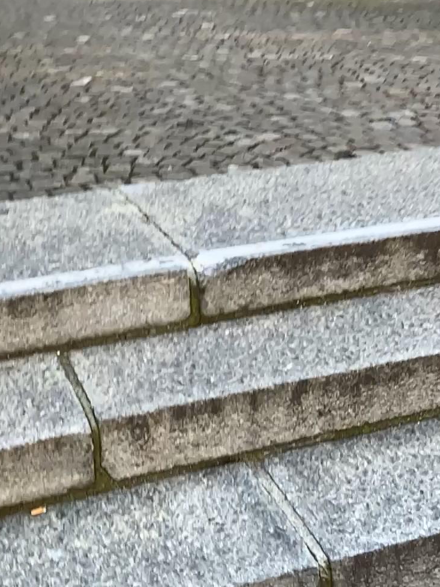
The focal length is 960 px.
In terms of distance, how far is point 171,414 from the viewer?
1.91 metres

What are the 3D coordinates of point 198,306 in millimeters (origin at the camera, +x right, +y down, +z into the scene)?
(-50, 28, 2229)

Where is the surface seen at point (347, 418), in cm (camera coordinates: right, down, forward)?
(26, 26, 203)

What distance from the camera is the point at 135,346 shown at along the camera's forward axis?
2.11 m

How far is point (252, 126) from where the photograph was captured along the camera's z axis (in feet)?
11.5

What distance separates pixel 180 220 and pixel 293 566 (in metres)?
1.04

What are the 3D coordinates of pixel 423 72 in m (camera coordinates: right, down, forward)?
(0.93, -1.01, 4.33)

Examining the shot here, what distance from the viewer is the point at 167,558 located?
1712 mm

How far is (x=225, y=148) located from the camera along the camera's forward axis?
3.21m

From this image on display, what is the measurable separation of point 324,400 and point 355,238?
0.49m

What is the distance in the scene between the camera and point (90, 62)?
4.76 metres

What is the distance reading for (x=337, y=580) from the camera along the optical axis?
175 centimetres

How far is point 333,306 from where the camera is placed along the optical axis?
7.43 ft

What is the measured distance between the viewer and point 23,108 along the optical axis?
3870 millimetres
